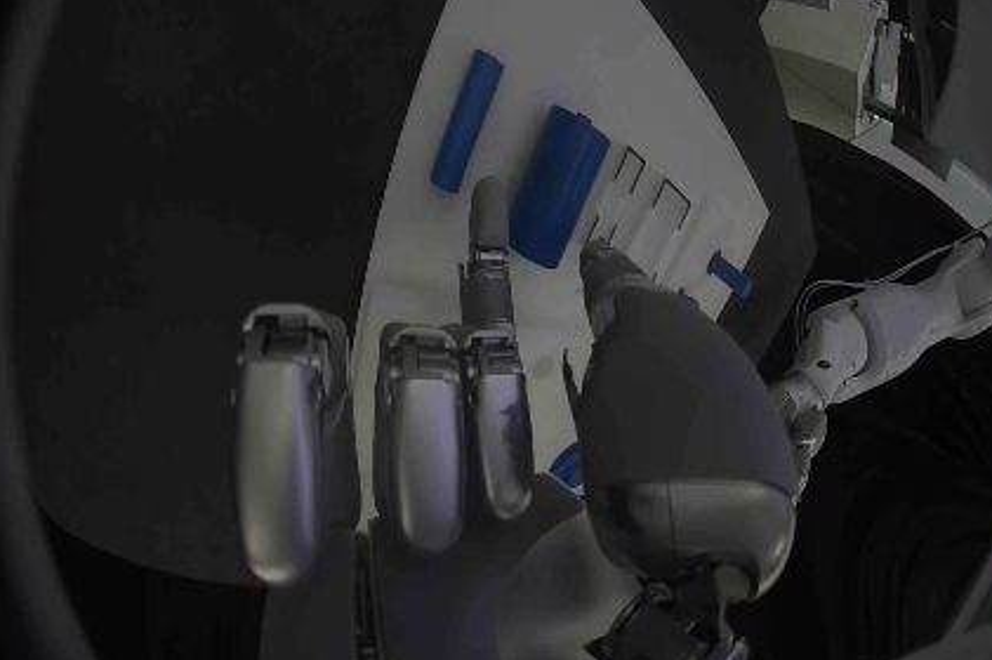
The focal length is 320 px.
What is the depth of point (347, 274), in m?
0.143
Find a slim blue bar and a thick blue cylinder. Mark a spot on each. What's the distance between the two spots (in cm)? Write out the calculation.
Slim blue bar: at (484, 71), depth ≈ 12.1 cm
Thick blue cylinder: at (561, 170), depth ≈ 14.3 cm
Difference in the image plane ≈ 4.5 cm
Depth difference = 14.3 - 12.1 = 2.2 cm
Total distance = sqrt(difference in the image plane^2 + depth difference^2) = sqrt(4.5^2 + 2.2^2) = 5.0 cm
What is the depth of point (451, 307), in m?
0.179
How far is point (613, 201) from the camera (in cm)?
18.9
